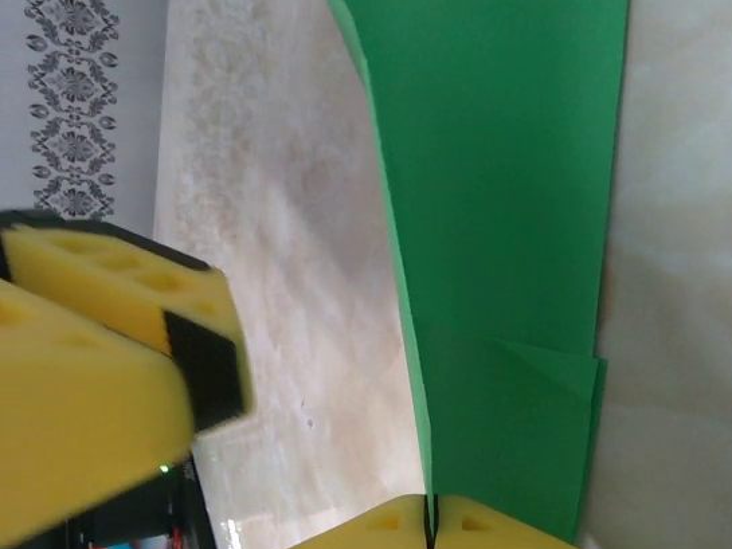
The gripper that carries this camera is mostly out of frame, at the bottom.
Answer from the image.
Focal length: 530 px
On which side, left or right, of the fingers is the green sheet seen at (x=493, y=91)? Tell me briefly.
Right for the green sheet seen at (x=493, y=91).
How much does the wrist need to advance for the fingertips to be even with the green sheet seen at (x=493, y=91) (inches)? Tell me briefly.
1.7 in in the pointing direction.
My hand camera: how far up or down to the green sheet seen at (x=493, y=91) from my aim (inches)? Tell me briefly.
Should be 2.7 in up.
